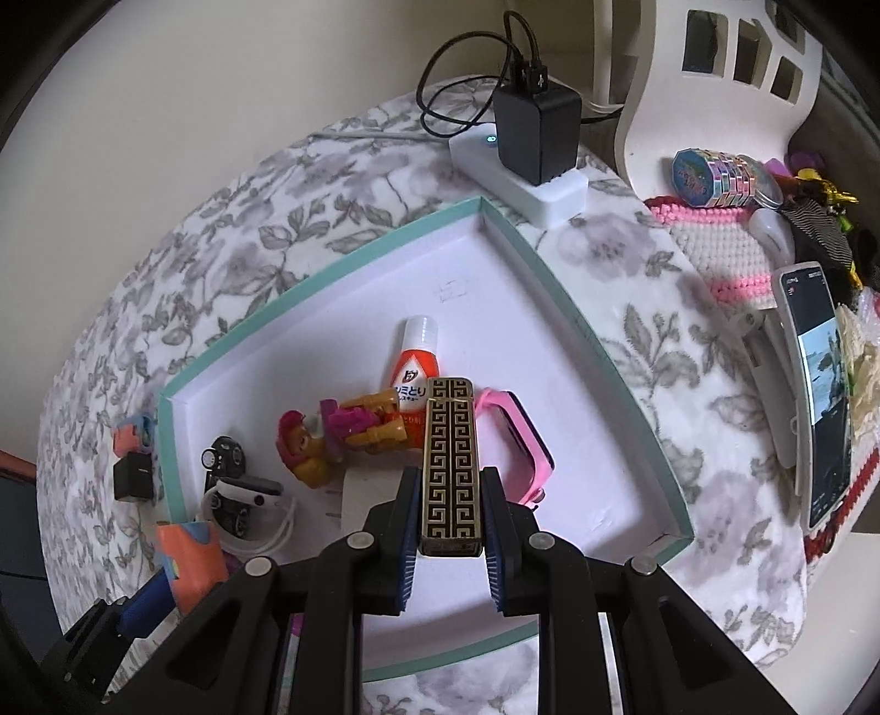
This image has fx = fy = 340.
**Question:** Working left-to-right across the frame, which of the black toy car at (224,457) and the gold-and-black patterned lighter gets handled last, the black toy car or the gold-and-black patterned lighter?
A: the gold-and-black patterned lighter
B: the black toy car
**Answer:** A: the gold-and-black patterned lighter

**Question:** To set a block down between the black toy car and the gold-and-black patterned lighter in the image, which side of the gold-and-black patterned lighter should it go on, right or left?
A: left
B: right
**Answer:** A: left

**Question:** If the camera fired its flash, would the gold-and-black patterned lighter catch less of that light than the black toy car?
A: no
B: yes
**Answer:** A: no

